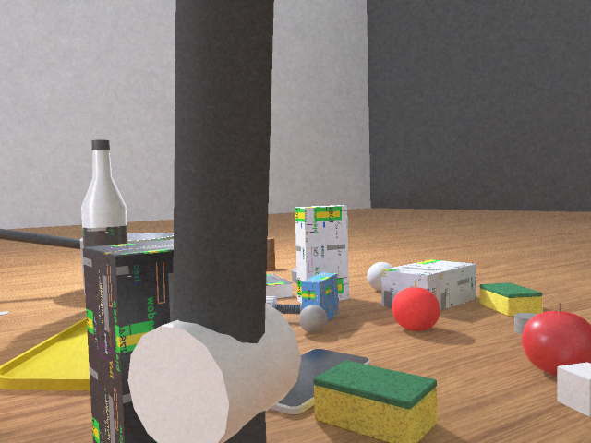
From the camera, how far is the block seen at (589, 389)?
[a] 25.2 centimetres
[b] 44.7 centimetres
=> [b] 44.7 centimetres
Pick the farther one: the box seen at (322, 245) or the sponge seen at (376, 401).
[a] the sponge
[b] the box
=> [b] the box
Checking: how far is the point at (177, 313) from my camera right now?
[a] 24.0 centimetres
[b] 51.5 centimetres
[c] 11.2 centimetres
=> [a] 24.0 centimetres
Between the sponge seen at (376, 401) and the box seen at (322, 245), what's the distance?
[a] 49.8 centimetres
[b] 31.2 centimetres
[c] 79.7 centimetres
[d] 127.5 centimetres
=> [a] 49.8 centimetres
